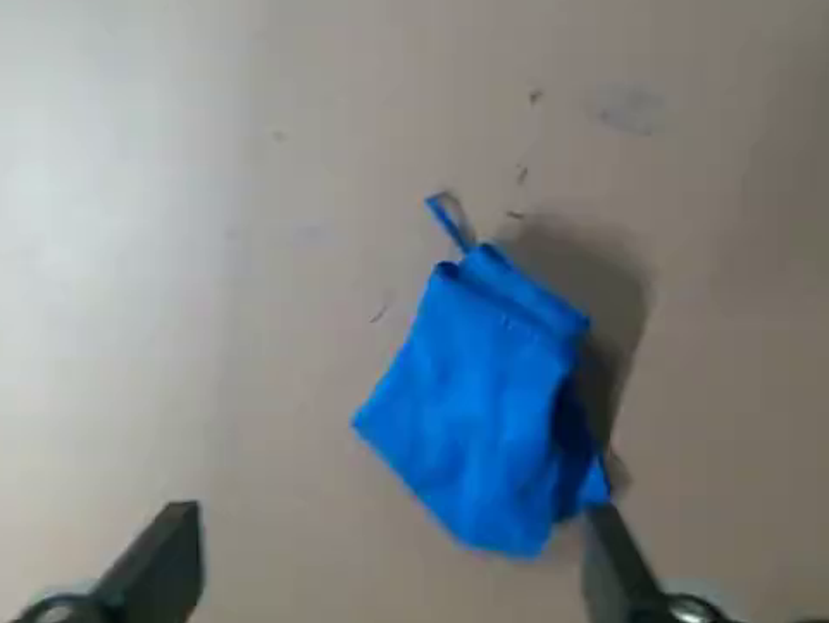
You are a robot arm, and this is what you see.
[request] am i left of the crumpled blue cloth located at (486,402)
[reply] yes
[request] Along the gripper's pointing direction, how far is the fingertip plane from the crumpled blue cloth located at (486,402) in millimetres? Just the number.
[reply] 178
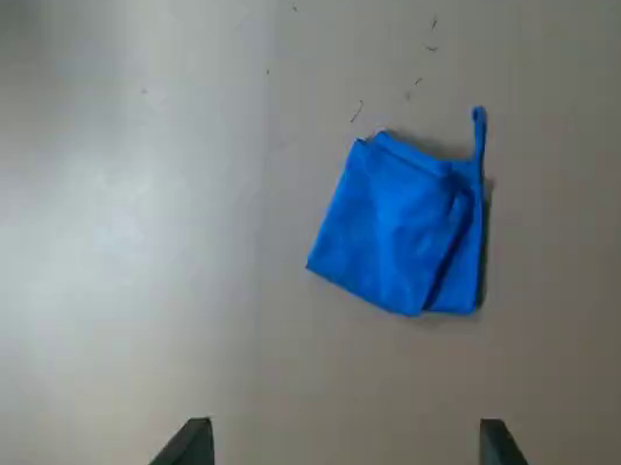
[request] am i left of the blue cloth located at (402,226)
[reply] yes
[request] Along the gripper's pointing direction, how far is the fingertip plane from the blue cloth located at (402,226) in millimetres? Just the number.
[reply] 257
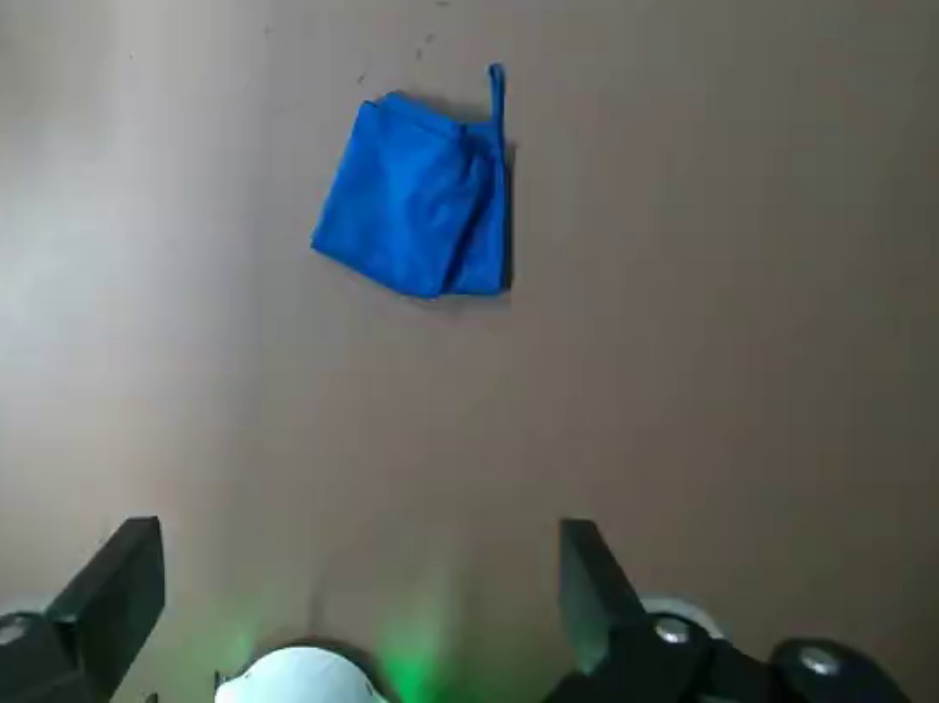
[request] am i left of the blue cloth located at (420,199)
[reply] yes
[request] Along the gripper's pointing direction, how far is the fingertip plane from the blue cloth located at (420,199) in millimetres? Just the number.
[reply] 403
